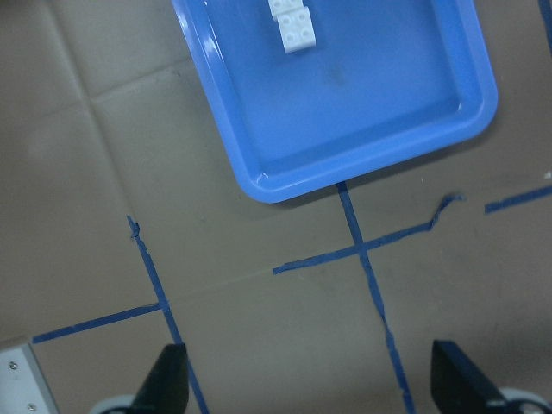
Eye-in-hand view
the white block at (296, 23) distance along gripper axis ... 257 mm
